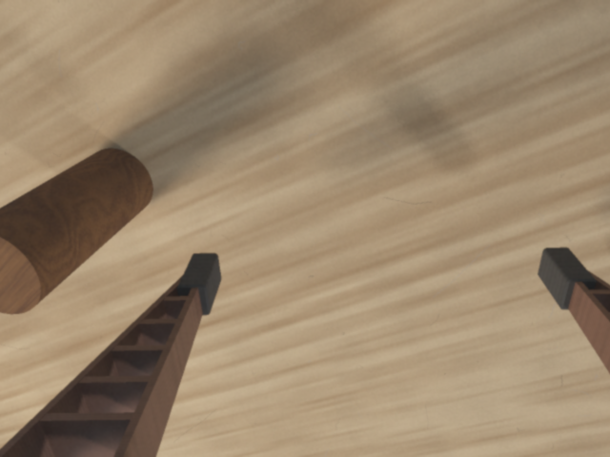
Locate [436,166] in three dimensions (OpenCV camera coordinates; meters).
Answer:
(0.045, -0.021, 0.164)

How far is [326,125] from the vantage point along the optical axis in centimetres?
16.5

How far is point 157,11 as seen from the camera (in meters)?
0.158

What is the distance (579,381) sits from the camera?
19.4 centimetres

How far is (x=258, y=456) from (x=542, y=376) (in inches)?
5.79

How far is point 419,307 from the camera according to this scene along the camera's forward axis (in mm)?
192

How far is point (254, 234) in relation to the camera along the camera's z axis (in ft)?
0.626

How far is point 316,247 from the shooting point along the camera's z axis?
0.188 m

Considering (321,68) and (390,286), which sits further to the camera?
(390,286)

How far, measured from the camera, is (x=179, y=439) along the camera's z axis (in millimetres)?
260

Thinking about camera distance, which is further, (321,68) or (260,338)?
(260,338)

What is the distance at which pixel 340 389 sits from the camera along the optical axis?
0.221m

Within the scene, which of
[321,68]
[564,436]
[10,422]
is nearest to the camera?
[321,68]

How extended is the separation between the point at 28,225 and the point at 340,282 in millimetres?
109

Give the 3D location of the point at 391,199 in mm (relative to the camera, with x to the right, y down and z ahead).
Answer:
(31, -10, 173)

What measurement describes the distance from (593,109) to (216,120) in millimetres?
122

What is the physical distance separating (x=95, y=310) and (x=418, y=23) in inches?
7.20
